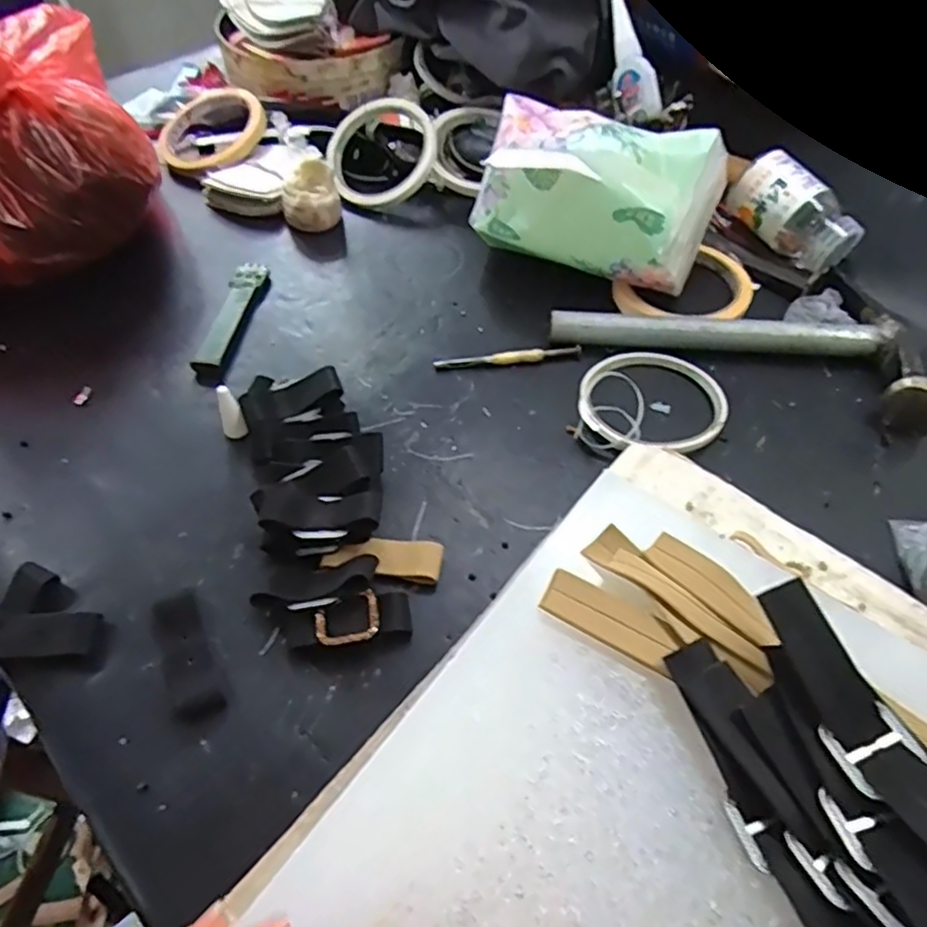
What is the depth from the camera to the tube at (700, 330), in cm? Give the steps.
Edge pixels: (549, 328), (887, 343)
Physical span parallel to the image plane ≈ 21.8 cm
Span in pixels = √((887 − 549)² + (343 − 328)²) = 338 px
Focal length ≈ 660 px
Depth = focal length × physical span / span in pixels = 660 × 21.8 / 338 = 42.6 cm
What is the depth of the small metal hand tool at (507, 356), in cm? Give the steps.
Edge pixels: (434, 367), (581, 351)
Physical span parallel to the image plane ≈ 9.6 cm
Span in pixels = √((581 − 434)² + (367 − 351)²) = 148 px
Depth = focal length × physical span / span in pixels = 660 × 9.6 / 148 = 42.8 cm
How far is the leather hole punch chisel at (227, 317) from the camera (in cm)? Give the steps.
Edge pixels: (258, 265), (200, 379)
Physical span parallel to the image plane ≈ 8.6 cm
Span in pixels = √((258 − 200)² + (379 − 265)²) = 128 px
Depth = focal length × physical span / span in pixels = 660 × 8.6 / 128 = 44.3 cm
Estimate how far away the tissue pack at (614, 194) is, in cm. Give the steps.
Edge pixels: (486, 158), (710, 219)
Physical span parallel to the image plane ≈ 15.7 cm
Span in pixels = √((710 − 486)² + (219 − 158)²) = 232 px
Depth = focal length × physical span / span in pixels = 660 × 15.7 / 232 = 44.7 cm
